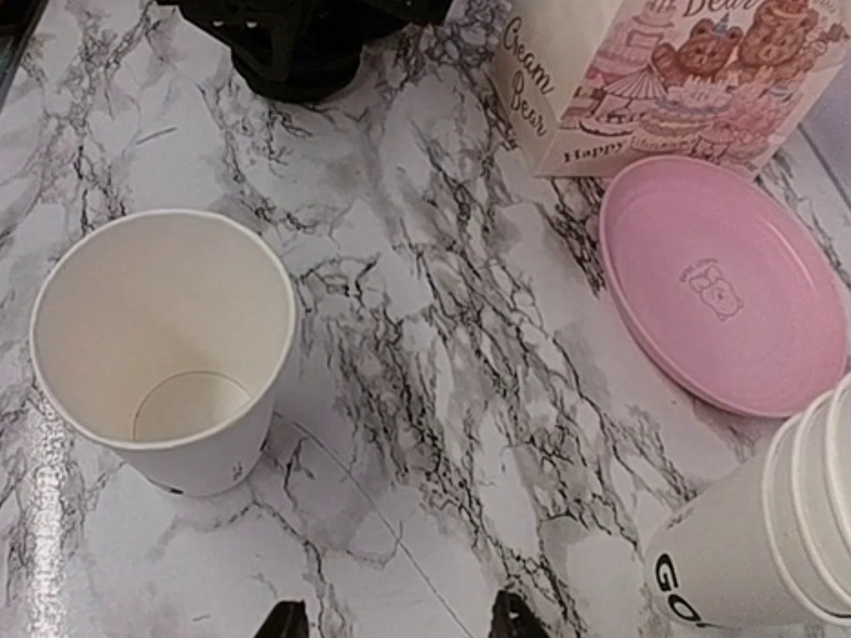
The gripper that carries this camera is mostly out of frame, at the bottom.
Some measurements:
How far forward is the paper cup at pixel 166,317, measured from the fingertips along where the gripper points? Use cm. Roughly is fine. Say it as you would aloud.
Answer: Seventeen centimetres
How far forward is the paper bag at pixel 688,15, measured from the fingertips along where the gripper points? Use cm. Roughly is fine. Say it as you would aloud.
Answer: Twenty-seven centimetres
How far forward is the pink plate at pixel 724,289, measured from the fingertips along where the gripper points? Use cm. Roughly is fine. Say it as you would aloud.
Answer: Twenty-eight centimetres
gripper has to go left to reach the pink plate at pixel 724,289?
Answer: No
